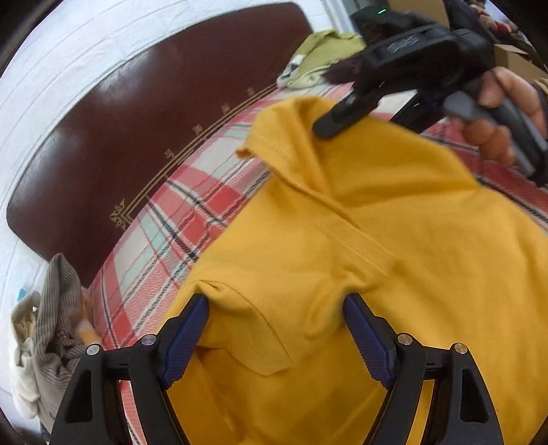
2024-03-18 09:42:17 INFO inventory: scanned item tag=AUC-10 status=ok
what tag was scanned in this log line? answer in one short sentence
the scanned tag was AUC-10.

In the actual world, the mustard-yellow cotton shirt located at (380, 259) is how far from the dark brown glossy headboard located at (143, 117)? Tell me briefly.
Estimated: 38.3 centimeters.

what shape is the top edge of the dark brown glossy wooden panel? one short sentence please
it's curved, like an arch.

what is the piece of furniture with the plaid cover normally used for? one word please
sleeping

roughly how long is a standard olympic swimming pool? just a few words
about 50 metres

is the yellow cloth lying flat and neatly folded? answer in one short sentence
no, it's loose and crumpled.

